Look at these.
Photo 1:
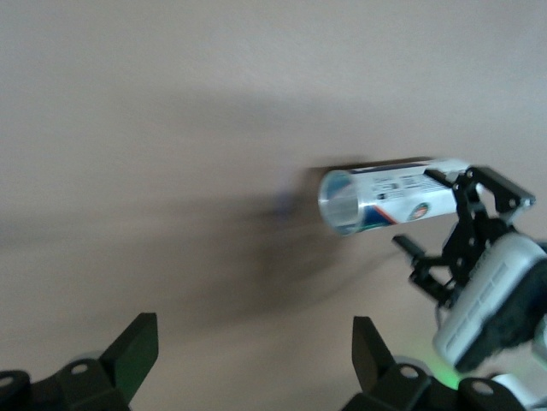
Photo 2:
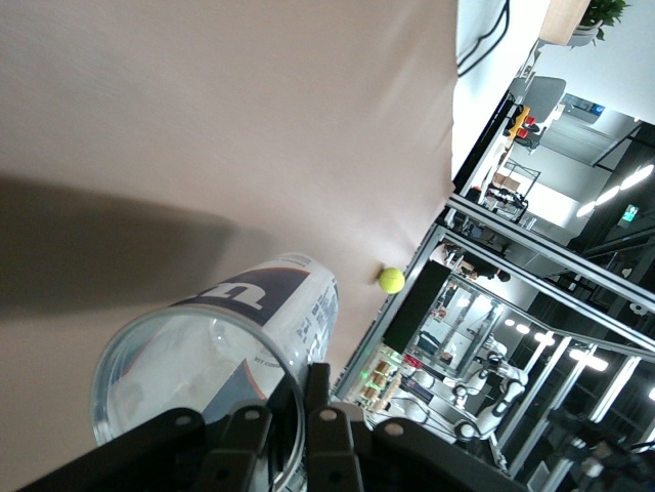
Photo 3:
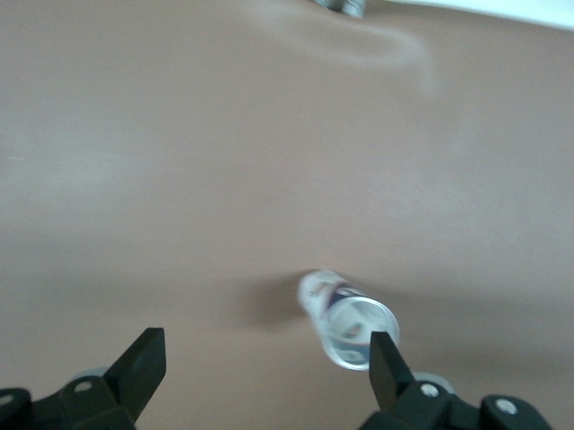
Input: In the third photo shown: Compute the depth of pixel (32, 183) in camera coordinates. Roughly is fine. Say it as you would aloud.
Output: Fifty-one centimetres.
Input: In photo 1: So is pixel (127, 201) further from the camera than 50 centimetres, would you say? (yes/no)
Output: No.
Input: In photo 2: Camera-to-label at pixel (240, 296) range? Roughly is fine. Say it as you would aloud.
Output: Fifteen centimetres.
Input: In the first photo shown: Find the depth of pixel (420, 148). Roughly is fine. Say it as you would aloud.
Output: Forty-six centimetres.
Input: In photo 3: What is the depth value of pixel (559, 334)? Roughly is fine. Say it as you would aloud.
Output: Sixty centimetres.
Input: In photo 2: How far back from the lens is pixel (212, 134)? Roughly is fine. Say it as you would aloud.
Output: Twenty-six centimetres.
